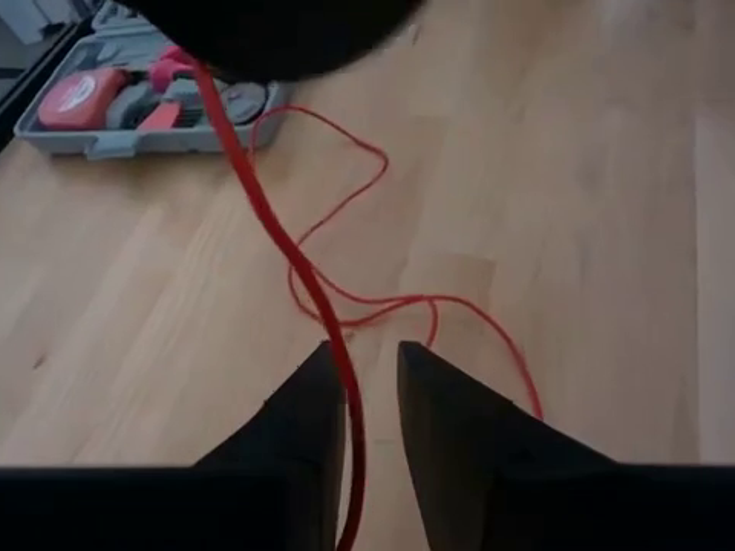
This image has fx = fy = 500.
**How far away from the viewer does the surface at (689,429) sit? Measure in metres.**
About 0.200 m.

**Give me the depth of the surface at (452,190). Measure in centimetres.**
About 28.2 cm.

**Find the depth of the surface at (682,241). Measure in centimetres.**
About 24.5 cm.

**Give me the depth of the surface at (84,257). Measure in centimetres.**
About 29.6 cm.

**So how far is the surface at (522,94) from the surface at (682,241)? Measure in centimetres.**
About 13.0 cm.

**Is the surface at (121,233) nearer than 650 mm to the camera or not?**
Yes.

